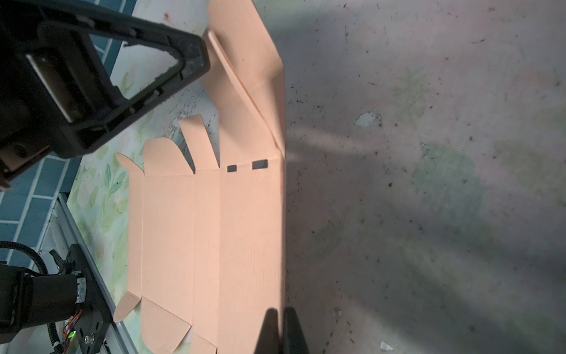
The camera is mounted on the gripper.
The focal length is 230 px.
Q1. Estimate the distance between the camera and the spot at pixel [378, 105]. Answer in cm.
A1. 16.6 cm

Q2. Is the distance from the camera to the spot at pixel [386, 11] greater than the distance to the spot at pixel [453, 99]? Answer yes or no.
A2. yes

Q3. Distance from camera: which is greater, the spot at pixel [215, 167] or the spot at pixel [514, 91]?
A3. the spot at pixel [215, 167]

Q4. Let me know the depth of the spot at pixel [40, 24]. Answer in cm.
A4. 9.3 cm

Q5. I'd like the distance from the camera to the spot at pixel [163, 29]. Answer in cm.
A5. 11.2 cm

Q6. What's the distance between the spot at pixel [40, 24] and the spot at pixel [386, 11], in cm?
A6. 20.3 cm

